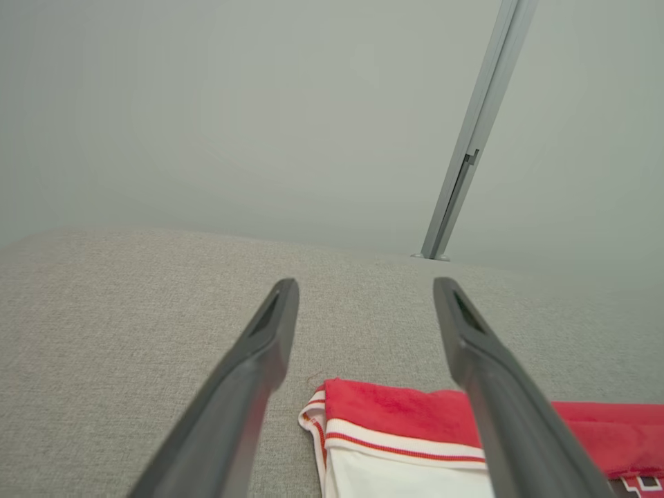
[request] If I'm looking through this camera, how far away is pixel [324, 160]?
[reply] It's about 27.0 in away.
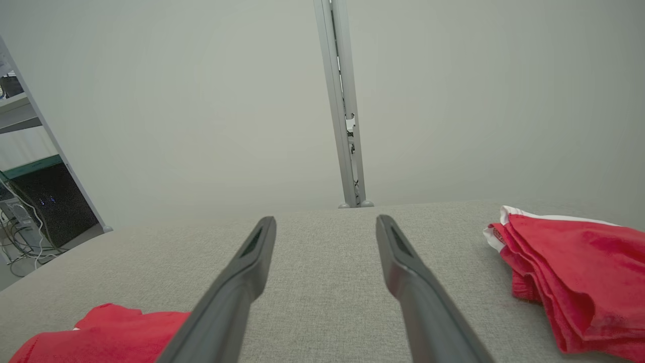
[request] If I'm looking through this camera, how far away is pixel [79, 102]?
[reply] It's about 29.1 in away.
